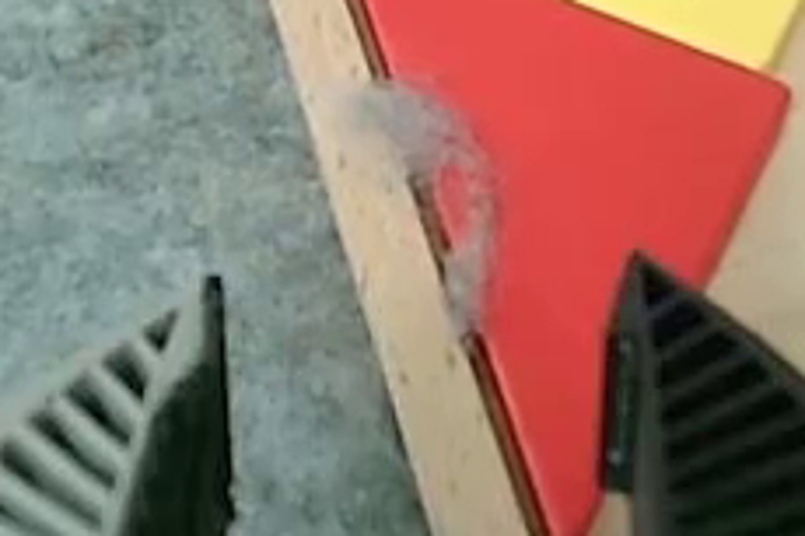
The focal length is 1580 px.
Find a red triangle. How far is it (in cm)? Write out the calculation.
Pixel: (624, 138)
Edges: (499, 220), (783, 121)
Apparent size = √((783 − 499)² + (220 − 121)²) = 301 px
Real size ≈ 3.9 cm
Depth = focal length × real size / apparent size = 1580 × 3.9 / 301 = 20.5 cm
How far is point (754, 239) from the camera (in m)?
0.201
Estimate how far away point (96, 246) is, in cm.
21.1
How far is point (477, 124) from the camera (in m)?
0.205
